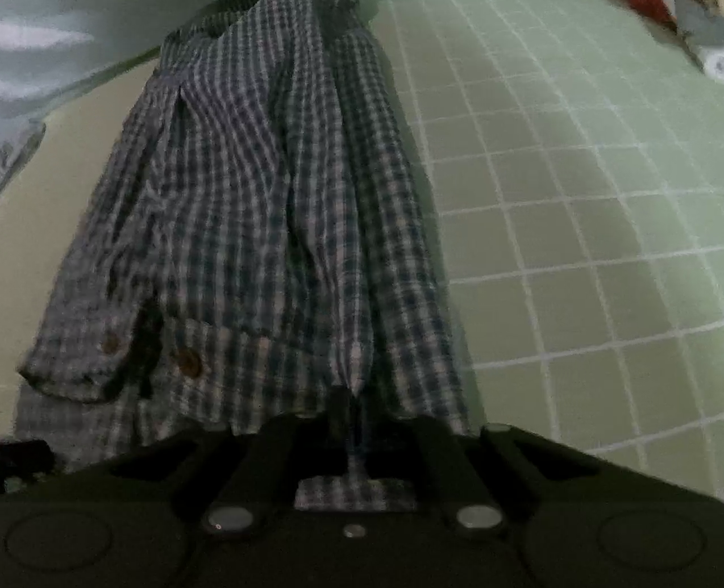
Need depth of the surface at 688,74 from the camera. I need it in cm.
About 26.9 cm.
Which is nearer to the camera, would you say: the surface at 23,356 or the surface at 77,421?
The surface at 77,421.
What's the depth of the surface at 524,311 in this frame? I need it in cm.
About 18.8 cm.
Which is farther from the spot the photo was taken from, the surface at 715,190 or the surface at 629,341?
The surface at 715,190.
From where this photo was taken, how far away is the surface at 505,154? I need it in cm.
About 24.6 cm.
